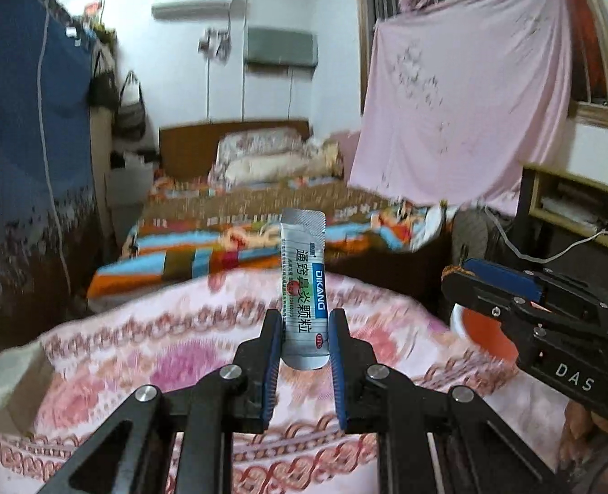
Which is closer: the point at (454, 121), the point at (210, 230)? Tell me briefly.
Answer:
The point at (210, 230) is nearer the lens.
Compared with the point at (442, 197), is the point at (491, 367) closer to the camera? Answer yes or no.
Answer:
yes
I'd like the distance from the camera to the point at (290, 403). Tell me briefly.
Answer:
That's 195 millimetres.
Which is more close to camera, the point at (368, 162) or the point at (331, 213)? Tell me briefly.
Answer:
Closer: the point at (331, 213)
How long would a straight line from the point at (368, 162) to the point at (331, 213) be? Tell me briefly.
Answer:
Around 788 millimetres.
